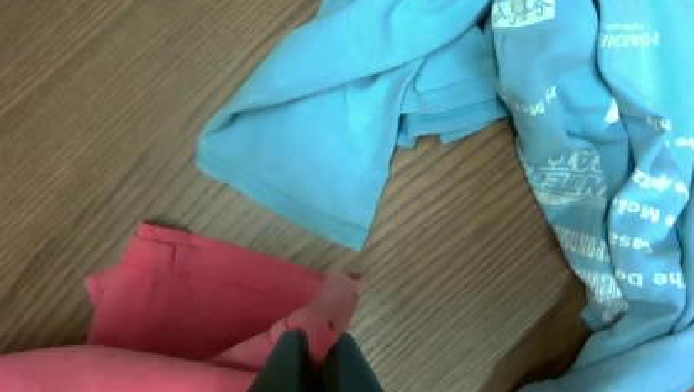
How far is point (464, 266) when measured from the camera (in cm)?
36.1

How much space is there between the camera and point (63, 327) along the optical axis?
38.0 centimetres

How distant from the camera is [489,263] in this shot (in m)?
0.360

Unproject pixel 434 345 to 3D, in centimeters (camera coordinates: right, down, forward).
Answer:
(5.6, 9.6, 36.4)

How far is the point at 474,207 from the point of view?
36.0 centimetres

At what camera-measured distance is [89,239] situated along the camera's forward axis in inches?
14.84

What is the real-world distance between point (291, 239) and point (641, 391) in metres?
0.217

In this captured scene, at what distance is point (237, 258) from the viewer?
36.8cm

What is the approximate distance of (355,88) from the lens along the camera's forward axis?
1.147 ft

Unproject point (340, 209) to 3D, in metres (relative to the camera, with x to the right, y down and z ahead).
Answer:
(-0.005, 0.008, 0.362)

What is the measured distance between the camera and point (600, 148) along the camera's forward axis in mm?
332

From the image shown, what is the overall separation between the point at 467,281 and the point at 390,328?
5.9 cm

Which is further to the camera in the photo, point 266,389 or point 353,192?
point 353,192

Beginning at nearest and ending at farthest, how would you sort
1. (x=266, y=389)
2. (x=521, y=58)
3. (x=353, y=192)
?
(x=266, y=389) < (x=521, y=58) < (x=353, y=192)

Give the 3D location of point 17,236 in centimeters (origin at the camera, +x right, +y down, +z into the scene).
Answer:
(-23.8, 2.9, 38.1)

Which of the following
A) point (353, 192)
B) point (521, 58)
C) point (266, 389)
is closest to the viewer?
point (266, 389)

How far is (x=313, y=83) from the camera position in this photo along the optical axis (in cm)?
33.0

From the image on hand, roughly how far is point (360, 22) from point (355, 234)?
0.442 feet

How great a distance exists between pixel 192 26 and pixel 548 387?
0.324 metres

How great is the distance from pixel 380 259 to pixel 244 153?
0.114m

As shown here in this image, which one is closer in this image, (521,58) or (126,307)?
(521,58)

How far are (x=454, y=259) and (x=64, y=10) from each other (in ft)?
1.068
